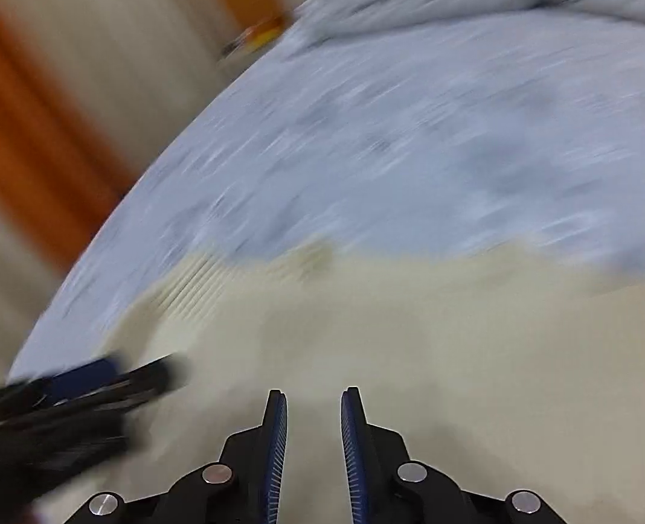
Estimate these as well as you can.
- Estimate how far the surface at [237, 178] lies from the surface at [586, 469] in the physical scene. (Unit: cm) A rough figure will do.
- 49 centimeters
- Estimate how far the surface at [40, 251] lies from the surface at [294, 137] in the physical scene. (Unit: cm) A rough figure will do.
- 109 centimeters
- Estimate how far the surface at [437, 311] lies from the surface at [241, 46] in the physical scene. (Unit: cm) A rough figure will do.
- 199 centimeters
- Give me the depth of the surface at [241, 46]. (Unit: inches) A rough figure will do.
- 68 inches
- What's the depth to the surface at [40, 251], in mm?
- 1049 millimeters
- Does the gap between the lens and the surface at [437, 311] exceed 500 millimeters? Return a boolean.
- false
